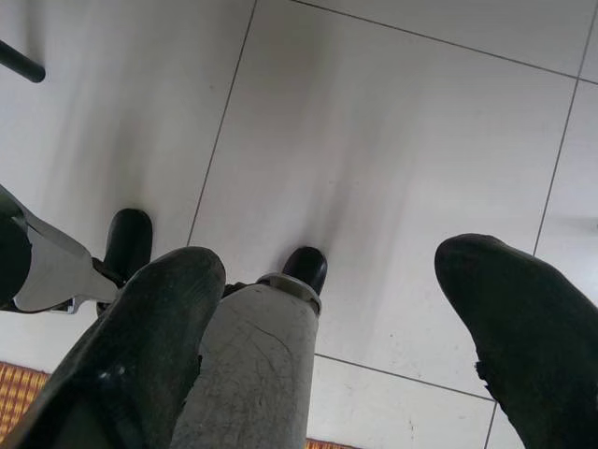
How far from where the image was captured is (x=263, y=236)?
620 millimetres

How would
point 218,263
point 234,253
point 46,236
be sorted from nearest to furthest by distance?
point 218,263 → point 46,236 → point 234,253

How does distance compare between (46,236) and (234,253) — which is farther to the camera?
(234,253)

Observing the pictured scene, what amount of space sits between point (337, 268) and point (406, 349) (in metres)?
0.17

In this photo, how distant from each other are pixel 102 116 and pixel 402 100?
1.654 feet

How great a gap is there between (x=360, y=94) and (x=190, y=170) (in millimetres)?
312

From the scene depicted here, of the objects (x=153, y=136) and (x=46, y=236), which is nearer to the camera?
(x=46, y=236)

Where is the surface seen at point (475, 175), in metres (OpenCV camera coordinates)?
(0.297, -0.075, 0.638)

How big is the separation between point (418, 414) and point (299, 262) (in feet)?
1.04

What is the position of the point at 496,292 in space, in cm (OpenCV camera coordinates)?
(4.1, 1.5, 7.8)

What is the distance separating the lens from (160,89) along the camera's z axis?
63.8cm

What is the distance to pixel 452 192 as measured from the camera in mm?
635

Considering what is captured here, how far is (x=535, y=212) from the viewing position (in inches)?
25.11

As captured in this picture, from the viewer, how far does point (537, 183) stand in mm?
643

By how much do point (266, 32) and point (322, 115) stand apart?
173mm

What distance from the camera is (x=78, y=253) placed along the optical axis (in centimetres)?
40.4

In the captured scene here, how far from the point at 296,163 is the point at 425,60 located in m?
0.28

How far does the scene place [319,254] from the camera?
60.4 centimetres

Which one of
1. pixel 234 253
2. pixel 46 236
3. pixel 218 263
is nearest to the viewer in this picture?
pixel 218 263

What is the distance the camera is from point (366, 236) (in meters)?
0.62

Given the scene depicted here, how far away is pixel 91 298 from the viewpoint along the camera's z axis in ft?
1.50

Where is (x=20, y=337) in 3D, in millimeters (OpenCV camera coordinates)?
(-453, 191, 616)
